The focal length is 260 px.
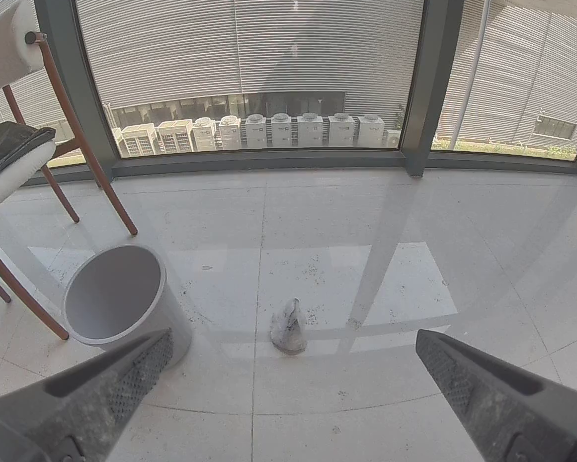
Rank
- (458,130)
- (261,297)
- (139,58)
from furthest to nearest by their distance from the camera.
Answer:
(458,130) → (139,58) → (261,297)

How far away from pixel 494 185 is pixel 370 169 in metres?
0.646

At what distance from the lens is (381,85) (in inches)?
37.44

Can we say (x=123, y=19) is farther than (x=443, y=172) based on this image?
No

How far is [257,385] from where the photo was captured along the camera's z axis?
532mm

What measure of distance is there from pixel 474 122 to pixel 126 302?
5.234 ft

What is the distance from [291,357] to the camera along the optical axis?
1.893ft

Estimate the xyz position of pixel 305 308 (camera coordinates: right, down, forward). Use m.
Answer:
(0.045, 0.204, 0.667)

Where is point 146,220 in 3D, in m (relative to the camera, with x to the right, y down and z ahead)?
(-0.540, -0.033, 0.911)

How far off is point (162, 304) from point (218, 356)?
22.6 centimetres

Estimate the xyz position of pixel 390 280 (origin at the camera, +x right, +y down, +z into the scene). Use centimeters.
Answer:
(29.4, 14.6, 71.4)

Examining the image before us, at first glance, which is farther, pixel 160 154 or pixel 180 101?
pixel 160 154

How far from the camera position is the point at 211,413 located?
0.487m

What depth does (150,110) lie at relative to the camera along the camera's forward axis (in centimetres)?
99.3

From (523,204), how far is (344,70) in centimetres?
102.3

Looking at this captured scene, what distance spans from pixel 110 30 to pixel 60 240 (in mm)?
873

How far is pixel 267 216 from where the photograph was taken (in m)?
0.916

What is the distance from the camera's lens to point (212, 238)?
2.773 ft

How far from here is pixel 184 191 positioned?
103.3 centimetres

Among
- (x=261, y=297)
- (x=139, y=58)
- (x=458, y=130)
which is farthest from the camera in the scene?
(x=458, y=130)

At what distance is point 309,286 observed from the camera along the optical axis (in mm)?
714

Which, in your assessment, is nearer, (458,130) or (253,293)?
(253,293)

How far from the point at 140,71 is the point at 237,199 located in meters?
0.689
